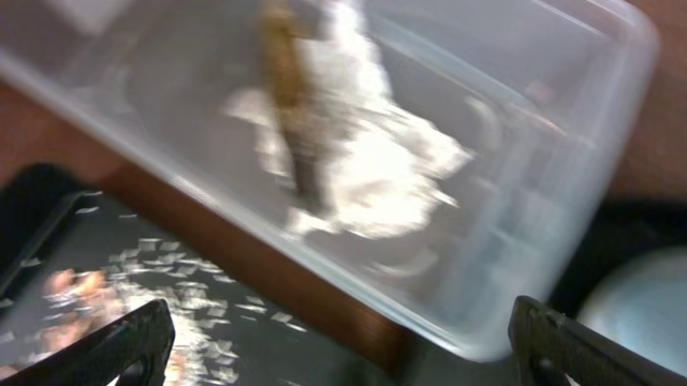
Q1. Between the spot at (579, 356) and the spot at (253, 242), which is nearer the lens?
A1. The spot at (579, 356).

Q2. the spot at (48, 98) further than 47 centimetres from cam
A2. No.

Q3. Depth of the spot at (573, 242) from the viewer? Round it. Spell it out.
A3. Twenty-five centimetres.

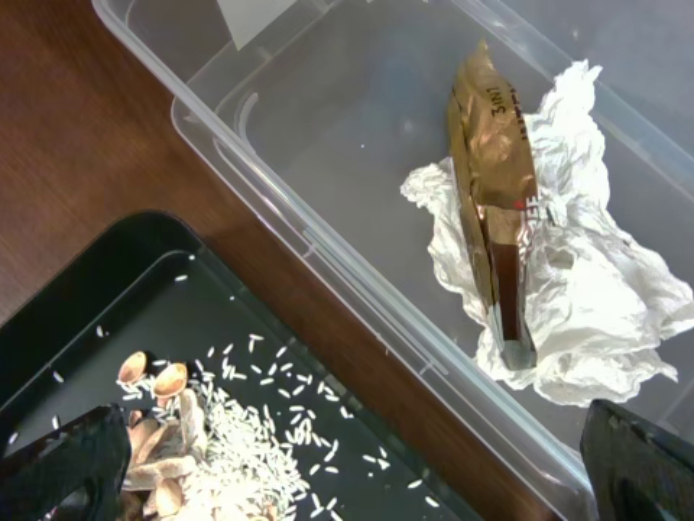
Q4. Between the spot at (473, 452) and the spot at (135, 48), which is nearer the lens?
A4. The spot at (135, 48).

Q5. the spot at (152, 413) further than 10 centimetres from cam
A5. Yes.

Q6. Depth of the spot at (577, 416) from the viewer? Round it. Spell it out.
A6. Twenty-three centimetres.

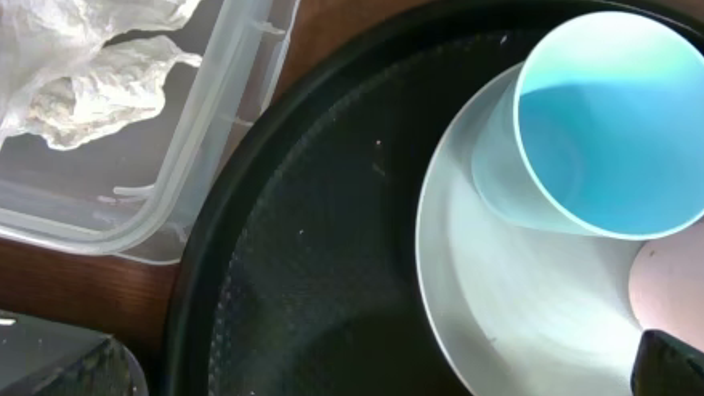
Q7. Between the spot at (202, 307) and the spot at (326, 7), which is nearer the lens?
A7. The spot at (202, 307).

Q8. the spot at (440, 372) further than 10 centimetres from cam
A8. Yes.

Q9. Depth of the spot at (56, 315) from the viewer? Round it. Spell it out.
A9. Twenty-three centimetres.

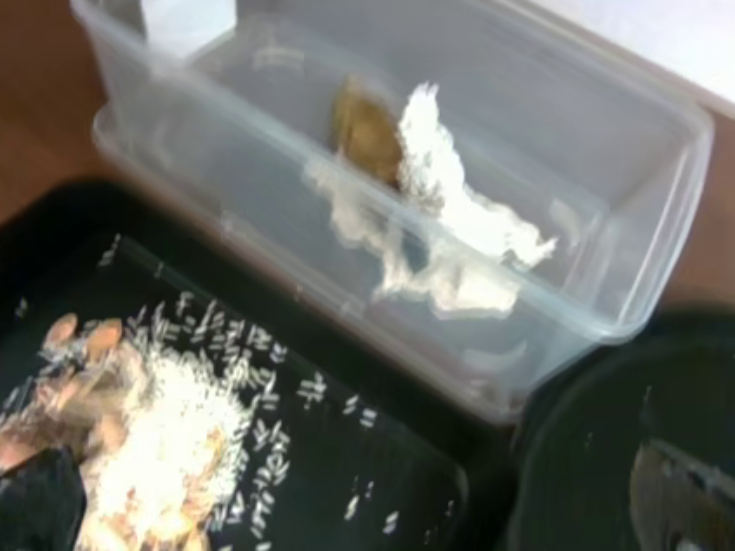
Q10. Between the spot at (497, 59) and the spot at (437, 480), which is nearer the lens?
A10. The spot at (437, 480).

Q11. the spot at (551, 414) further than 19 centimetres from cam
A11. Yes.

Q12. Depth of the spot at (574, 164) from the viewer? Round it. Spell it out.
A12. Forty centimetres.

